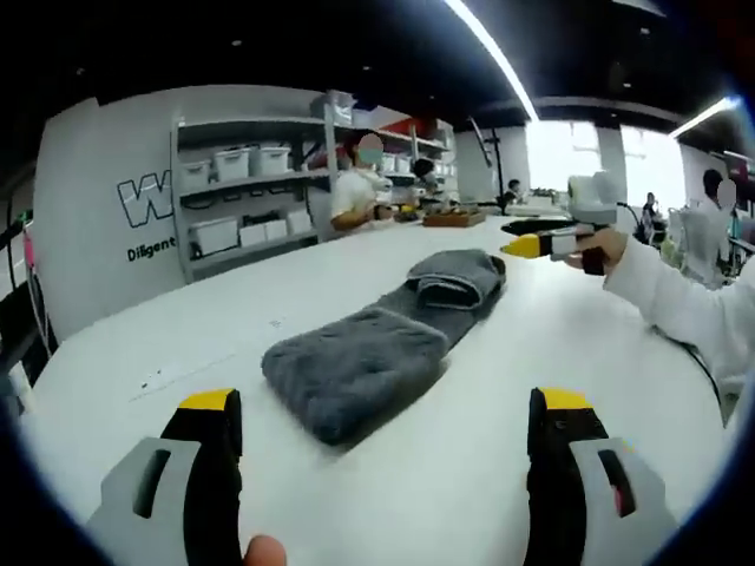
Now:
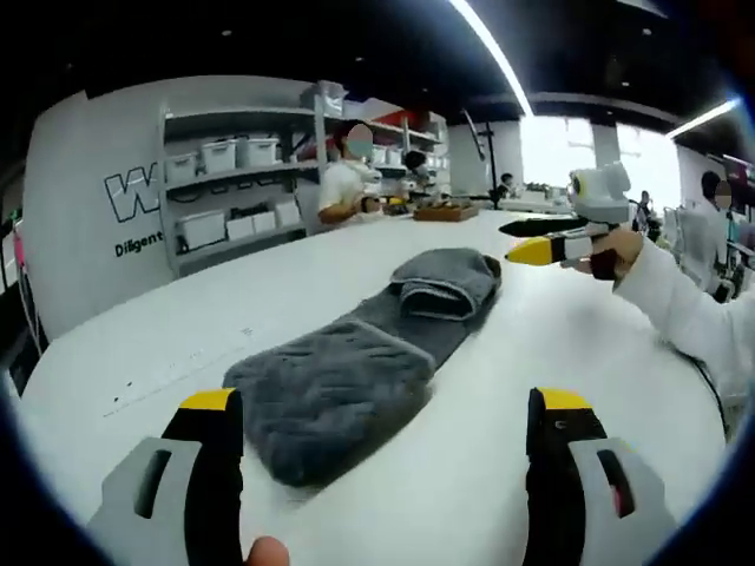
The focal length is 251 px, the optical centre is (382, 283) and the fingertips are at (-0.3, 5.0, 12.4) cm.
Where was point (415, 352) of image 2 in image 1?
[431, 332]
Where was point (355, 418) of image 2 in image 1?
[385, 382]
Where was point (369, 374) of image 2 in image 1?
[394, 348]
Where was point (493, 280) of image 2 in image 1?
[498, 276]
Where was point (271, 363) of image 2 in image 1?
[308, 343]
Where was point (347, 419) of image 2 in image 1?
[377, 383]
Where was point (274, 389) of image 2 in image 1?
[312, 364]
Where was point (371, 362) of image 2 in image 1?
[395, 339]
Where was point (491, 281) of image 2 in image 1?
[496, 277]
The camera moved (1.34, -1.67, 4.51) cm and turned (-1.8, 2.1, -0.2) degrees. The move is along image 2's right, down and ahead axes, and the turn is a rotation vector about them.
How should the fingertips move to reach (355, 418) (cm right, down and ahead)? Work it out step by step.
Same point in image 1: (385, 382)
Lens distortion: too large to triangulate
Estimated depth ≈ 14.7 cm
Right of the camera ≈ -1.8 cm
Down from the camera ≈ 8.8 cm
Offset = (right, down, depth) - fingertips = (-1.8, 8.8, 14.7) - (-0.3, 5.0, 12.4) = (-1.5, 3.8, 2.3) cm
Between the fingers? no
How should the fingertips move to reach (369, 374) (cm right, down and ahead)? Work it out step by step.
Same point in image 1: (394, 348)
Lens distortion: too large to triangulate
Estimated depth ≈ 18.2 cm
Right of the camera ≈ -1.0 cm
Down from the camera ≈ 6.9 cm
Offset = (right, down, depth) - fingertips = (-1.0, 6.9, 18.2) - (-0.3, 5.0, 12.4) = (-0.7, 1.9, 5.8) cm
Between the fingers? no
